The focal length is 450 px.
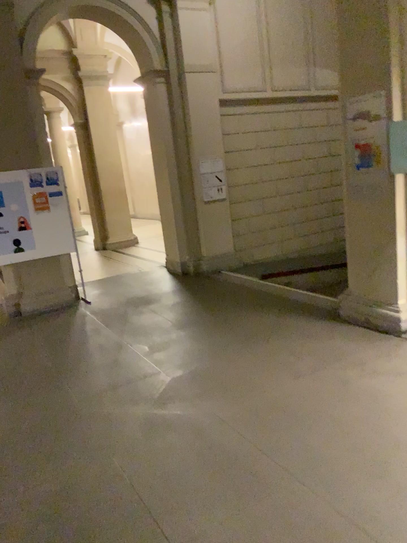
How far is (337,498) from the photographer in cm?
217

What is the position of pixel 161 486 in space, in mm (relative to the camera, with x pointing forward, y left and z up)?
(2404, 222, -1177)

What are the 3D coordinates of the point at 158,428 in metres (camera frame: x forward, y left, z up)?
(2.97, 0.29, -1.08)

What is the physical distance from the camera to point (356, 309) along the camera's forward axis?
4.42 meters

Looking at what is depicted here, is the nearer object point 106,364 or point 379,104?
point 379,104

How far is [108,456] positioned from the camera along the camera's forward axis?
2736 mm

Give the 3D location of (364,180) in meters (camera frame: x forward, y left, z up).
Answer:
(4.05, -1.46, 0.77)

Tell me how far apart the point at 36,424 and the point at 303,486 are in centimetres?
196

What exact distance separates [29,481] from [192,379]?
4.67 feet

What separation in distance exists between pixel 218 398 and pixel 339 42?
3239 millimetres

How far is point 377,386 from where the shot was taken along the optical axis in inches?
125

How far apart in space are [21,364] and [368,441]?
10.6 feet

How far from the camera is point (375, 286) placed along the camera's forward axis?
13.8 feet

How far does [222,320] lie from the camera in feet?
16.1

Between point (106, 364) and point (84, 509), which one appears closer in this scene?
point (84, 509)

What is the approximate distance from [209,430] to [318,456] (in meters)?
0.70

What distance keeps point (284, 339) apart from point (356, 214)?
136 centimetres

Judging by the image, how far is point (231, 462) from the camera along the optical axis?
8.29 ft

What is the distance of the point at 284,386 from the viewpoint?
3334mm

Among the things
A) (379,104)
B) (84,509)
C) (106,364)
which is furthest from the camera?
(106,364)

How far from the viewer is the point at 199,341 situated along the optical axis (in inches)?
174

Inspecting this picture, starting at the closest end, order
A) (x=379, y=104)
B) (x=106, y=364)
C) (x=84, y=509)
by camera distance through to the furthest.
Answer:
(x=84, y=509)
(x=379, y=104)
(x=106, y=364)
